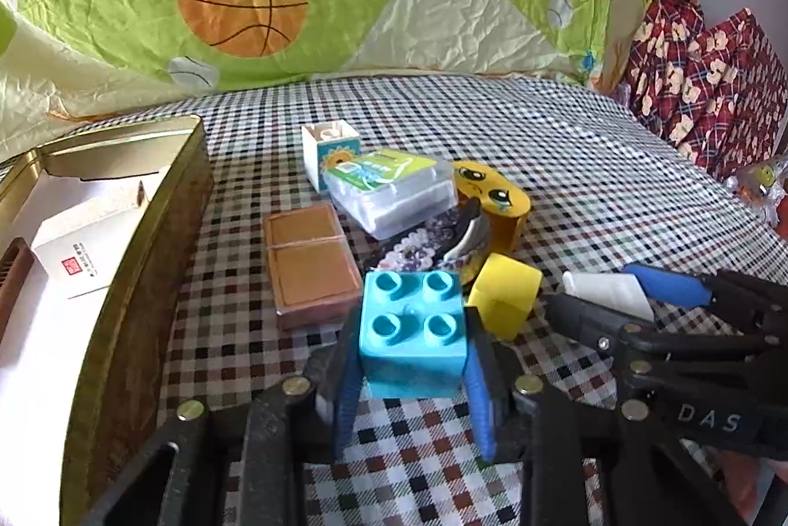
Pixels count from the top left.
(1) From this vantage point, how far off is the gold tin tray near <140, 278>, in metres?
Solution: It's 0.116 m away.
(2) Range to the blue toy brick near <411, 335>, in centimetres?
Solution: 9.8 cm from the camera.
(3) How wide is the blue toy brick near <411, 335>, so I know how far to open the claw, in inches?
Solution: About 1.2 in across.
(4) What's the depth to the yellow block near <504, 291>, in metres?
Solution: Roughly 0.154 m.
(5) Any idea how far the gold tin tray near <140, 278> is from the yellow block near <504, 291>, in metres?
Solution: Estimated: 0.160 m.
